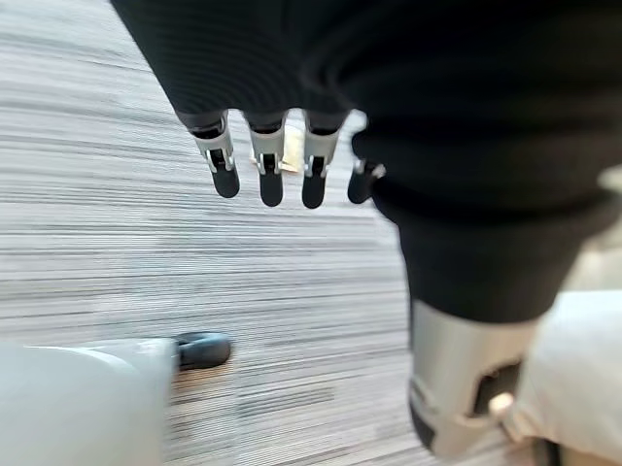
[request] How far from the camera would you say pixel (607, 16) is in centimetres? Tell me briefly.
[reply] Looks like 3.5 centimetres.
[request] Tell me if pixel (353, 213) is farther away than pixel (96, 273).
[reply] Yes
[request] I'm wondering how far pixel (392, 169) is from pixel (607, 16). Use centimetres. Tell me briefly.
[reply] About 3.6 centimetres, straight-line.
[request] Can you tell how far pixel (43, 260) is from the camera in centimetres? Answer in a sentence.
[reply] That's 51.4 centimetres.
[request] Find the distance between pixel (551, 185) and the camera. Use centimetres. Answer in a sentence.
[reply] It's roughly 4.9 centimetres from the lens.
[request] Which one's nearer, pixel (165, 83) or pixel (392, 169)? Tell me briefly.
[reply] Pixel (392, 169), I think.
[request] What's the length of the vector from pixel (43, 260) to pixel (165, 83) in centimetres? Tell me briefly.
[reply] Best guess: 60.1 centimetres.
